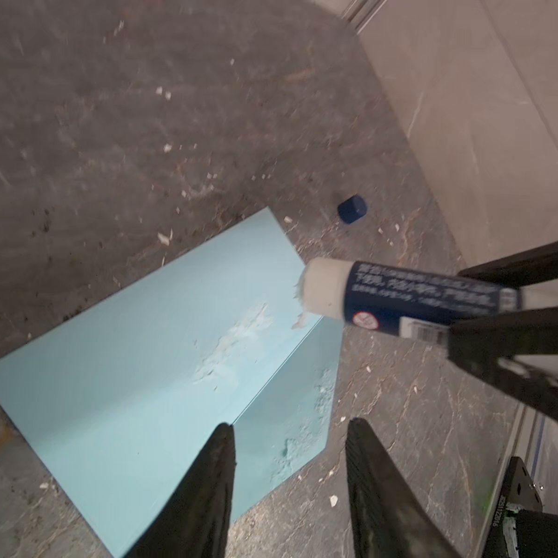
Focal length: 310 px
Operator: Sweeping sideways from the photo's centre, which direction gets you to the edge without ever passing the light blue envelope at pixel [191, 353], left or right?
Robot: right
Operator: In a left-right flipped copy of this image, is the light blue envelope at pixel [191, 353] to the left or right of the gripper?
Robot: right
